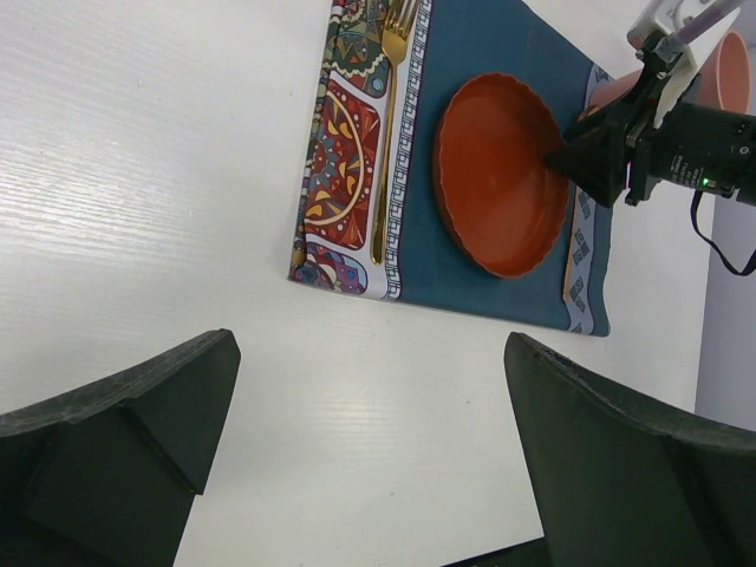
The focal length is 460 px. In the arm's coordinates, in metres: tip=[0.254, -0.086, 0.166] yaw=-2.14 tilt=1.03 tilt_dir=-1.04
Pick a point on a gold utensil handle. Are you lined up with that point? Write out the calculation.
Gold utensil handle: at (379, 236)
Where the gripper would land if lowered vertically: (219, 310)
Gap right in the picture ≈ 0.112 m
Gap up in the picture ≈ 0.051 m
Picture right, in the arm's axes = (cos(yaw), sin(yaw)) = (cos(-2.14), sin(-2.14)) = (-0.539, -0.842)
Picture up, in the arm's axes = (-sin(yaw), cos(yaw)) = (0.842, -0.539)
Move = gap right × picture right + gap up × picture up = 0.112 × (-0.539, -0.842) + 0.051 × (0.842, -0.539) = (-0.017, -0.122) m
Goal = tip + move = (0.254, -0.086) + (-0.017, -0.122) = (0.237, -0.208) m
Length of the move = √((-0.017)² + (-0.122)²) = 0.123 m
Lined up (within 0.02 m)? 0.123 ≥ 0.02, so no
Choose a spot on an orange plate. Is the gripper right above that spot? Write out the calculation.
Orange plate: at (502, 203)
Where the gripper would land if lowered vertically: (219, 310)
Gap right in the picture ≈ 0.254 m
Gap up in the picture ≈ 0.090 m
Picture right, in the arm's axes = (cos(yaw), sin(yaw)) = (cos(-2.14), sin(-2.14)) = (-0.539, -0.842)
Picture up, in the arm's axes = (-sin(yaw), cos(yaw)) = (0.842, -0.539)
Move = gap right × picture right + gap up × picture up = 0.254 × (-0.539, -0.842) + 0.090 × (0.842, -0.539) = (-0.061, -0.262) m
Goal = tip + move = (0.254, -0.086) + (-0.061, -0.262) = (0.193, -0.348) m
Length of the move = √((-0.061)² + (-0.262)²) = 0.269 m
Lined up (within 0.02 m)? 0.269 ≥ 0.02, so no
